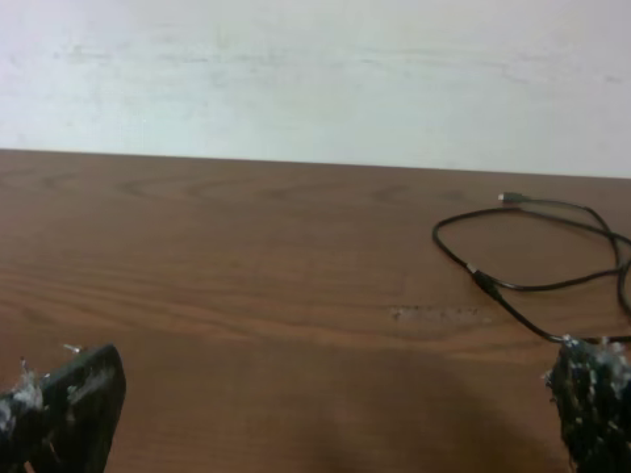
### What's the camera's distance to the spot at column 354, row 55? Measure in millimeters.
541

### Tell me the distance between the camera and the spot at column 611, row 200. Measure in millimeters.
516

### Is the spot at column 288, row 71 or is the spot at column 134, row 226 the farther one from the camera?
spot at column 288, row 71

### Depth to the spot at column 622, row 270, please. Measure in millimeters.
394

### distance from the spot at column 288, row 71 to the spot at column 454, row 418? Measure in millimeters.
462

